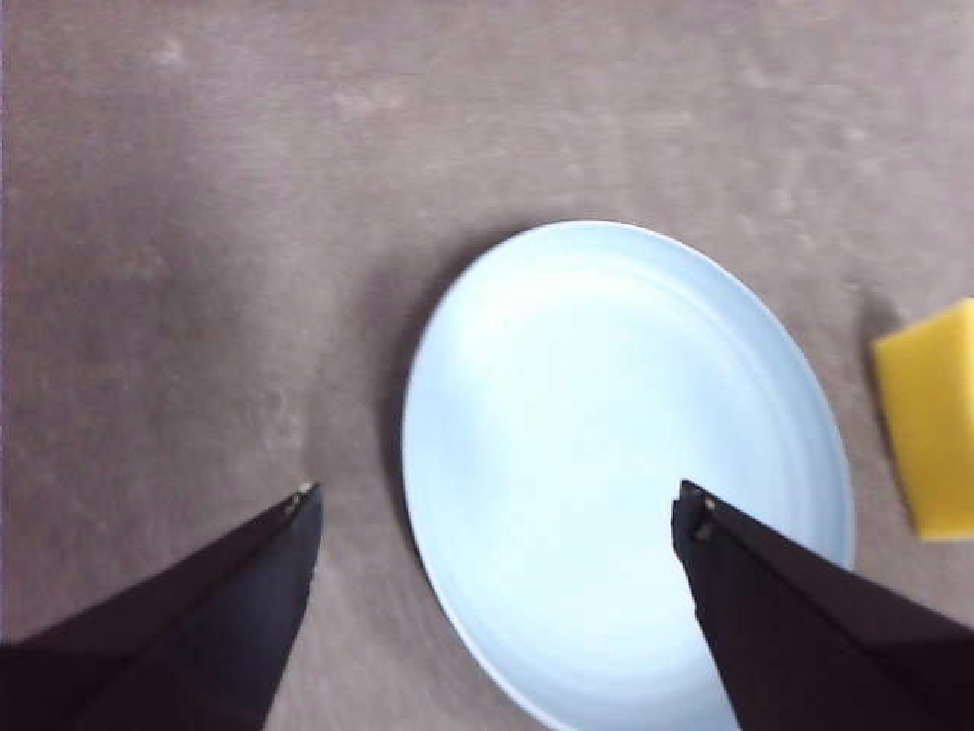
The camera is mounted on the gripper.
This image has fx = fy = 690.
**side-to-side offset of the plate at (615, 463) from fingertips**
right by 50 mm

**How much farther forward along the gripper's axis is the plate than the fingertips?**
147 mm

